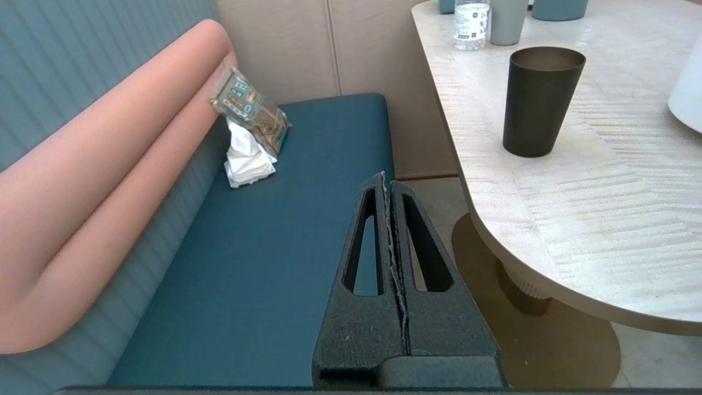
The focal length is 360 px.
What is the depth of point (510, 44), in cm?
80.9
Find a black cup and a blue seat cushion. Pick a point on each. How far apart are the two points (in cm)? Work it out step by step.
Black cup: pixel (539, 122), depth ~ 42.3 cm
Blue seat cushion: pixel (227, 329), depth ~ 70.2 cm
Offset across the image ~ 59.0 cm
Depth offset = 70.2 - 42.3 = 27.9 cm
Distance = sqrt(offset across the image**2 + depth offset**2) = sqrt(59.0**2 + 27.9**2) = 65.3 cm
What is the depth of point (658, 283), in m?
0.306
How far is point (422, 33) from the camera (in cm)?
95.9
